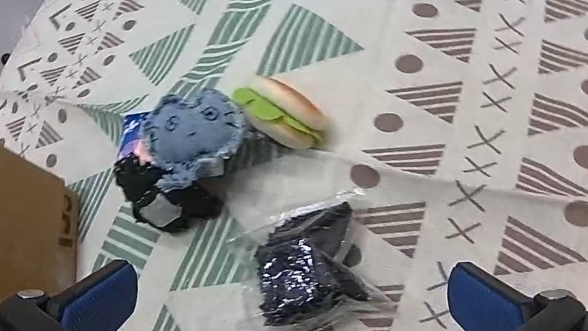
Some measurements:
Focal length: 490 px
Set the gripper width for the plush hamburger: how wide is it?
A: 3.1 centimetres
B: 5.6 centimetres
A
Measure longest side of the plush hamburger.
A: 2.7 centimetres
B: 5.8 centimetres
B
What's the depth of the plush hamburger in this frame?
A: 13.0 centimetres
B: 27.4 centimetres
B
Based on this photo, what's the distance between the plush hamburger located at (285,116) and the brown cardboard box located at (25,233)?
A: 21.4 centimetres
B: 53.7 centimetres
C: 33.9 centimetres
A
